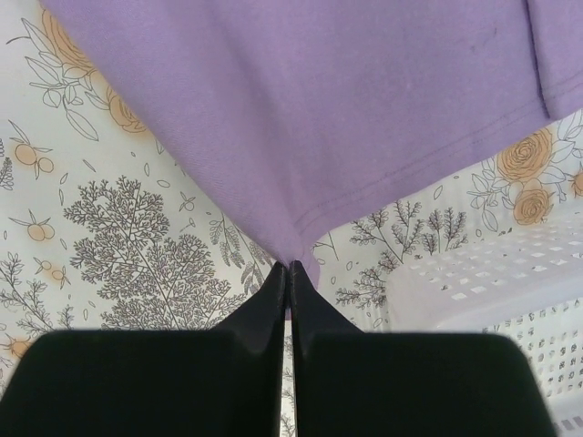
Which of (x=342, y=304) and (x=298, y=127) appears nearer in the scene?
(x=298, y=127)

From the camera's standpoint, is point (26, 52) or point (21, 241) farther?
point (21, 241)

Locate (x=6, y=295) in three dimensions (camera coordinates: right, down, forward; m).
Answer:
(-0.184, 0.047, 0.228)

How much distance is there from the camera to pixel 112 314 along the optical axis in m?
0.24

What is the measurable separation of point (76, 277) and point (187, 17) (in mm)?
171

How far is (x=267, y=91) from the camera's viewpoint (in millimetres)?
199

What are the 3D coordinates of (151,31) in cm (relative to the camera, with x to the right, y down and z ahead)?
(-6.6, -9.1, 16.8)

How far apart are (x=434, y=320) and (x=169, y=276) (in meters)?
0.17

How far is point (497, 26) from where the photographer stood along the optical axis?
20.0 centimetres

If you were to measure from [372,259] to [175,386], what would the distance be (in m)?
0.23

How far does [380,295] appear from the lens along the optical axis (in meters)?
0.26

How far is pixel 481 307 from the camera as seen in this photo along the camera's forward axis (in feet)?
0.51

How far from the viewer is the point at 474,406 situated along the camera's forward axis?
3.0cm

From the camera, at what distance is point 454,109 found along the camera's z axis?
215 mm

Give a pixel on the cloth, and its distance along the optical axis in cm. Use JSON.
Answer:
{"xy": [310, 100], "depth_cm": 20.4}

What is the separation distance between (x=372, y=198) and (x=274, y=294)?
145 mm

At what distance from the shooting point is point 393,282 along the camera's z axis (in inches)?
9.61

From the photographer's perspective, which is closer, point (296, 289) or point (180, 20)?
point (296, 289)
